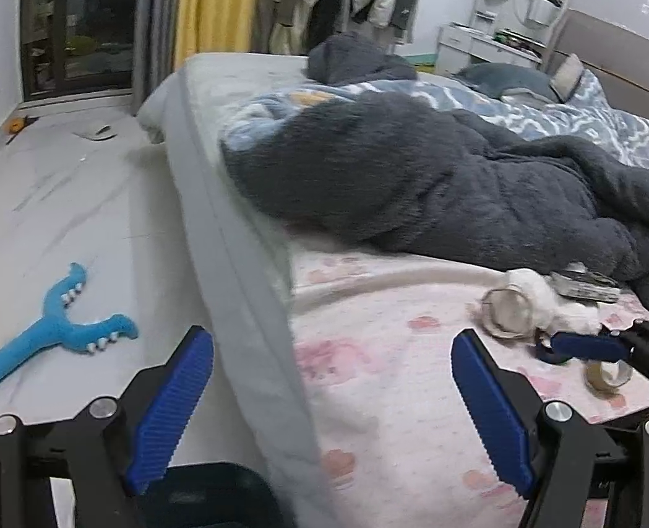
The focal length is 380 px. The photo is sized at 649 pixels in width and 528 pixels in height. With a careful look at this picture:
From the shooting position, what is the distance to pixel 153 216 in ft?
3.53

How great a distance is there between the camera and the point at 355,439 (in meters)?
0.26

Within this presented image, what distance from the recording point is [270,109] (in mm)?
458

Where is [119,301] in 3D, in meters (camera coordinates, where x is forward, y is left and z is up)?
(0.822, 0.493, -0.099)

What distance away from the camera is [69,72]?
1651mm

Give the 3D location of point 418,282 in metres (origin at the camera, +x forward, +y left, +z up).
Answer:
(0.366, -0.092, -0.019)

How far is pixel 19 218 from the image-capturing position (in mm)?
949

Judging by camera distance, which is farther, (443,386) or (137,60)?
(137,60)

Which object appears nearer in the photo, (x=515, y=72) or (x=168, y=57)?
(x=515, y=72)

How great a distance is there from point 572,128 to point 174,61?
171.0 centimetres

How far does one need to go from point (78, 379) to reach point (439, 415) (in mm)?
718

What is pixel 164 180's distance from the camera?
4.070 ft

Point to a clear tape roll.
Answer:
(507, 311)

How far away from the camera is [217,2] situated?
4.870 feet

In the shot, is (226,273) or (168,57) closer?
(226,273)

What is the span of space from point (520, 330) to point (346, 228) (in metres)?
0.20

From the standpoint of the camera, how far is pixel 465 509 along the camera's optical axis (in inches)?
7.95

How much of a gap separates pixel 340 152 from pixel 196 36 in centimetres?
172.8
